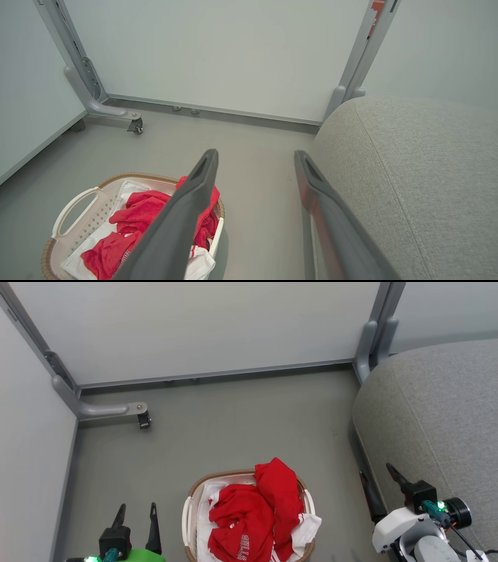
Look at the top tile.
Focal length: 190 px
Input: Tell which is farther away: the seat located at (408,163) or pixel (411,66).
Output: Pixel (411,66).
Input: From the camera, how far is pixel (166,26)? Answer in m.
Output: Approx. 0.611 m.
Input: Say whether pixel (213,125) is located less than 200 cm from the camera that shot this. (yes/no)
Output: Yes.
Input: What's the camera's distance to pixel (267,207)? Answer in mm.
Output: Approx. 559 mm.
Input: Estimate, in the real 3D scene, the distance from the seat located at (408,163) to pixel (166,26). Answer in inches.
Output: Approx. 28.4 in.
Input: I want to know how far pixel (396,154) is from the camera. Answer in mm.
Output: Approx. 270 mm.
